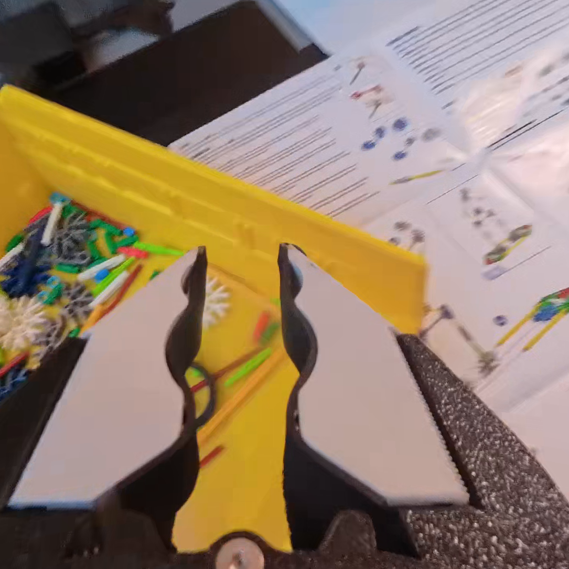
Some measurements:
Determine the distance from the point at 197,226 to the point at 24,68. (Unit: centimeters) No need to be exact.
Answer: Roughly 19 cm in a straight line.
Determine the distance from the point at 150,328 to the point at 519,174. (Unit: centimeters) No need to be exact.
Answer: Roughly 30 cm in a straight line.
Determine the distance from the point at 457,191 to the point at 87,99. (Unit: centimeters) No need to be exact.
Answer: Roughly 31 cm in a straight line.
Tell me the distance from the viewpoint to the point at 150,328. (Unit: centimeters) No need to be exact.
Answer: 10 cm.
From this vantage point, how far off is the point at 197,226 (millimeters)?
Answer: Somewhere near 248 mm.
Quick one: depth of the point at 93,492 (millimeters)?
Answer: Depth: 61 mm.
